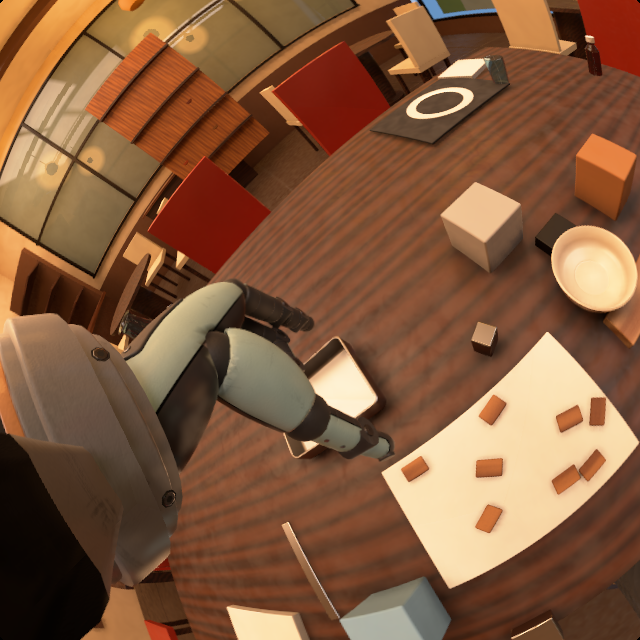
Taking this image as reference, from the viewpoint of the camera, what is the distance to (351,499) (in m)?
0.301

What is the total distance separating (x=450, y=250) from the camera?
36.3 centimetres

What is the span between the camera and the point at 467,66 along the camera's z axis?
1.648ft

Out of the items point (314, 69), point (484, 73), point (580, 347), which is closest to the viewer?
point (580, 347)

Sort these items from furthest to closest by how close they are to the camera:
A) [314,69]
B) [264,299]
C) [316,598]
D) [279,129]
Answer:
[279,129] > [314,69] > [316,598] > [264,299]

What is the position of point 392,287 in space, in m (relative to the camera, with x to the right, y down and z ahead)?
(0.111, -0.050, 0.402)

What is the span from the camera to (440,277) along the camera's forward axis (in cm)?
35.8

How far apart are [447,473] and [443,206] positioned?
400mm

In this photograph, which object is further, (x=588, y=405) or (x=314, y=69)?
(x=314, y=69)

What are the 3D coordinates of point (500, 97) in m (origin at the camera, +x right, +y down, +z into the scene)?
(0.449, -0.553, 0.403)

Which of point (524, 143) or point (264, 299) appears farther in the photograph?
point (524, 143)

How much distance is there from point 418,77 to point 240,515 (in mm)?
4066

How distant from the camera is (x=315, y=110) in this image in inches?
40.84

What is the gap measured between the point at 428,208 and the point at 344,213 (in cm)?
19.2

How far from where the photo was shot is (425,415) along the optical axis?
29.7 cm

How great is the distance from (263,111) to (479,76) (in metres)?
3.997

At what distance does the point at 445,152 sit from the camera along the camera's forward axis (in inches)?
17.50

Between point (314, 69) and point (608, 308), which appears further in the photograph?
point (314, 69)

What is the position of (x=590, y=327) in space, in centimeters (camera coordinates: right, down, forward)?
(31.3, 0.9, 20.2)

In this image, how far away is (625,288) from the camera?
0.543 ft

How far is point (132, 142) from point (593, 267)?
12.519ft

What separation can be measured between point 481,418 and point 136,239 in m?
3.901

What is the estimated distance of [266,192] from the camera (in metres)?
2.960
